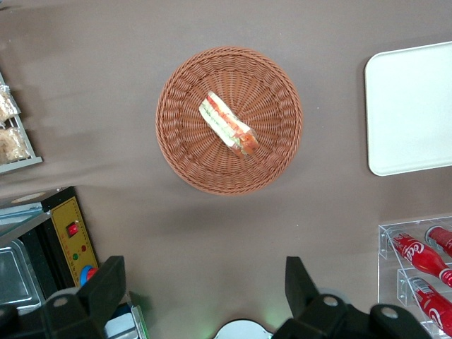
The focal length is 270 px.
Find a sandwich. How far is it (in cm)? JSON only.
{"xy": [227, 123], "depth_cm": 49.6}
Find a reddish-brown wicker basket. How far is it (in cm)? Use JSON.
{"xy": [184, 148], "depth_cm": 59.5}
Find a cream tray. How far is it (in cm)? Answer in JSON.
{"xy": [409, 106], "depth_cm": 59.2}
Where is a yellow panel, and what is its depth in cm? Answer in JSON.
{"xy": [71, 234], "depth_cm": 58.5}
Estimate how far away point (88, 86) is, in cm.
57.9
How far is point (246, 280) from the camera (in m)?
0.688
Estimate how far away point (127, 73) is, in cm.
57.3
